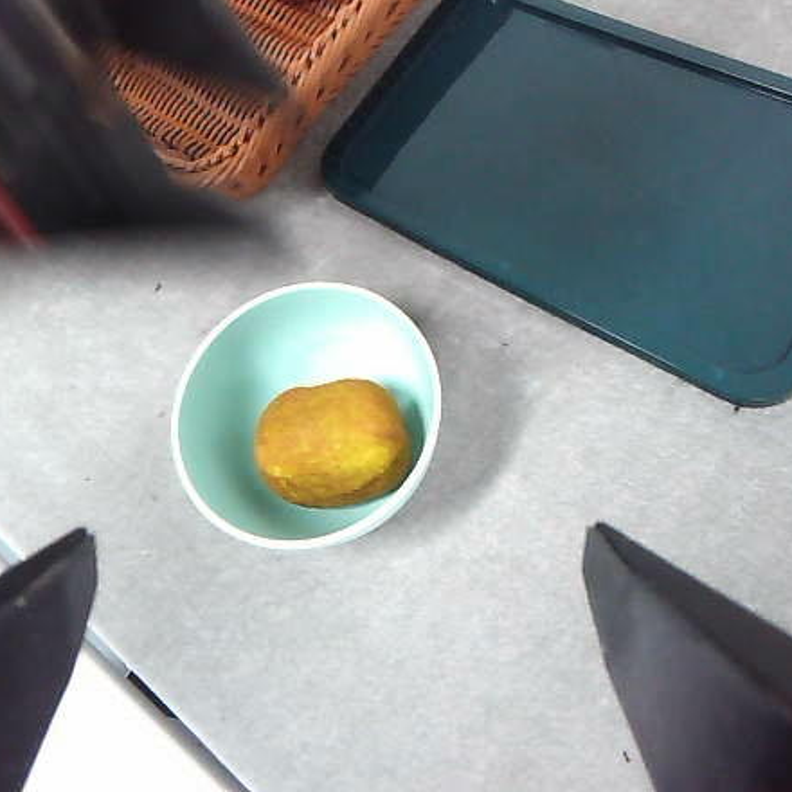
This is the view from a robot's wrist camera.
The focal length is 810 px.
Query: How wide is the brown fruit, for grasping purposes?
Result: 0.07 m
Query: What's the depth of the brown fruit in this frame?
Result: 0.35 m
